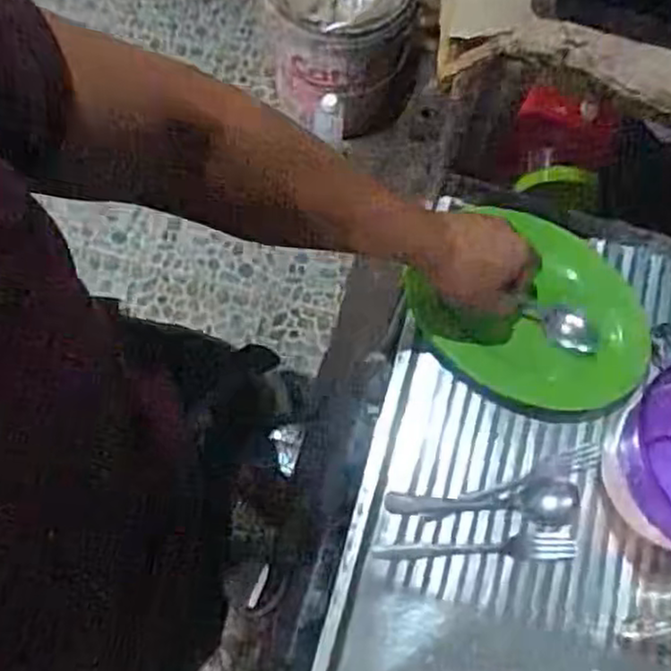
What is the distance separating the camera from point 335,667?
0.58 meters

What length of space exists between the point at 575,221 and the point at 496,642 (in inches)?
16.36

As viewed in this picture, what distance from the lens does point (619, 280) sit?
687 mm

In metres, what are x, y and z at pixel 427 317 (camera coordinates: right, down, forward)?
(0.090, -0.018, 0.693)

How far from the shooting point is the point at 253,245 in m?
1.55

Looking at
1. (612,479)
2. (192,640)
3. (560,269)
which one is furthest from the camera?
(192,640)

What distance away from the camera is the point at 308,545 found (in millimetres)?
1365

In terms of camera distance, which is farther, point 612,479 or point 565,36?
point 612,479

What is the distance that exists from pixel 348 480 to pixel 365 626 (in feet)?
2.60

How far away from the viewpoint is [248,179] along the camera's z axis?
46.5 centimetres

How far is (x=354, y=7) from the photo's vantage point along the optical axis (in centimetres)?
142.3

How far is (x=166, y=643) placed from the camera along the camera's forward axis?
4.178ft

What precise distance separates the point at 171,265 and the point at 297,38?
540 millimetres

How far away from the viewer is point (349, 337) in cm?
150.2

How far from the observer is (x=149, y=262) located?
60.68 inches

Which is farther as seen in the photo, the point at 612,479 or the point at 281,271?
the point at 281,271

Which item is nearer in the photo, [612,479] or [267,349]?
[612,479]

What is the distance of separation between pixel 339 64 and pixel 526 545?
1.07 metres

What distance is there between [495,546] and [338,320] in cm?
92.9

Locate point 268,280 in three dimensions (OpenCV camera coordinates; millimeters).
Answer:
(-147, -119, 1541)

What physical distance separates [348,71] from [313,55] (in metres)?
0.07

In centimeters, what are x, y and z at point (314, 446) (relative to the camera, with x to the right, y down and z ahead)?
(-4.2, 22.3, 141.9)

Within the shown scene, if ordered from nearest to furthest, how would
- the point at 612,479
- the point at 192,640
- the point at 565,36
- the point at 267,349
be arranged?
1. the point at 565,36
2. the point at 612,479
3. the point at 192,640
4. the point at 267,349
